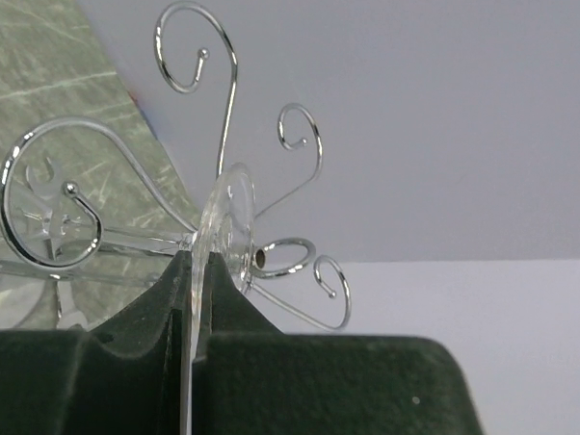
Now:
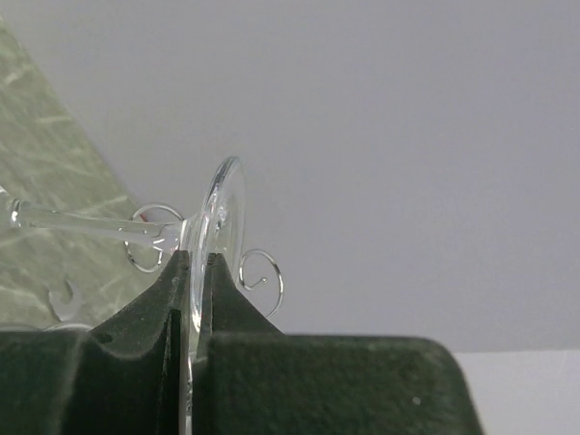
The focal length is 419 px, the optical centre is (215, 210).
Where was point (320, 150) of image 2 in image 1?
[357, 18]
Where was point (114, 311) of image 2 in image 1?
[99, 198]
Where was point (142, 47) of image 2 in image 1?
out of view
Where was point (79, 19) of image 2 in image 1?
out of view
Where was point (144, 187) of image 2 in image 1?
[137, 61]
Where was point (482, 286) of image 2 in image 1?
[509, 190]
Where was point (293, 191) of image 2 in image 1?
[315, 70]
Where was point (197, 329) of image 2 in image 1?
moved
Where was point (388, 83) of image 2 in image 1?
out of view
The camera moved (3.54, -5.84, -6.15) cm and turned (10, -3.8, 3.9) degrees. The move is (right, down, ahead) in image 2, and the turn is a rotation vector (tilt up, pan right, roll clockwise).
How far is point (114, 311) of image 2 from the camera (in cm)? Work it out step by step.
Same point in image 1: (99, 198)
Lens distortion: small
Corrected for the turn = (99, 198) rotated by (-10, 3.8, -3.9) degrees = (129, 278)
Shift in y = 278 - 311 = -33 px
Pixels from centre = 278 - 210 = 68 px
Depth = (focal length × move down - pixels from centre × move ahead) / shift = (419 × (-5.84) - 68 × (-6.15)) / (-33) = (-2446.96 - (-418.2)) / (-33) = -2028.76 / (-33) = 61.5 cm
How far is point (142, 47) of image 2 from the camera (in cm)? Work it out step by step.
Same point in image 1: out of view, so can't triangulate
Depth ≈ 53.4 cm
